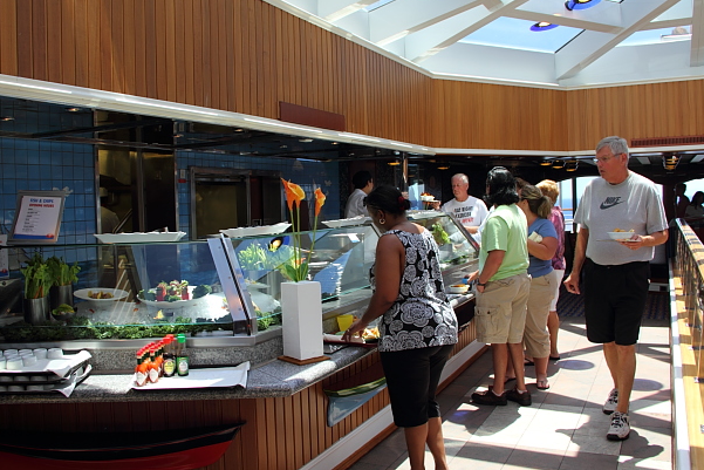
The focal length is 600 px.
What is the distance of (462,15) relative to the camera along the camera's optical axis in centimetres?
815

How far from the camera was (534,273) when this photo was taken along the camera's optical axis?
5028 mm

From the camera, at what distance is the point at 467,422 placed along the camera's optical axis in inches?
171

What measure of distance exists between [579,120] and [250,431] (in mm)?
8909

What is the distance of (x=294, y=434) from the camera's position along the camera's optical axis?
3145mm

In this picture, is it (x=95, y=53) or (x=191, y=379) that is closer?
(x=191, y=379)

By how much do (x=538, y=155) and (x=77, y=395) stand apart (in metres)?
8.82

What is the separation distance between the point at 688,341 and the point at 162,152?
506cm

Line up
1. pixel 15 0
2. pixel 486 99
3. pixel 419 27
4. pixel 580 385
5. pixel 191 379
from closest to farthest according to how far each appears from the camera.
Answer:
pixel 191 379 → pixel 15 0 → pixel 580 385 → pixel 419 27 → pixel 486 99

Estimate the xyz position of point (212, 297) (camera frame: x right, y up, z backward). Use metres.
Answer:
(-0.73, -0.32, -3.14)

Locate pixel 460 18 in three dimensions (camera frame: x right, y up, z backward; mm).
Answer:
(1466, 2922, -8153)

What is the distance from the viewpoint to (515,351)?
186 inches

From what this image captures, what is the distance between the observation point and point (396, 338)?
3.01 metres

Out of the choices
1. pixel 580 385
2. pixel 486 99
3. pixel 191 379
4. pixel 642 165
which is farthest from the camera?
pixel 642 165

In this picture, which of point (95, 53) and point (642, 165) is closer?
point (95, 53)

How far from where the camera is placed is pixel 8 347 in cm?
297

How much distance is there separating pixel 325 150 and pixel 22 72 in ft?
13.7

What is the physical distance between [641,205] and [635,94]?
690cm

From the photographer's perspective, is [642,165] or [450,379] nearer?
[450,379]

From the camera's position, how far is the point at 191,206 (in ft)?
21.6

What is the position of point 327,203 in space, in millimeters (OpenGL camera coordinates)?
(-361, 462, -8786)

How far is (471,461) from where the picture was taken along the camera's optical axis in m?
3.70

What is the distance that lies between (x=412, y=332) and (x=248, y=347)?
819mm
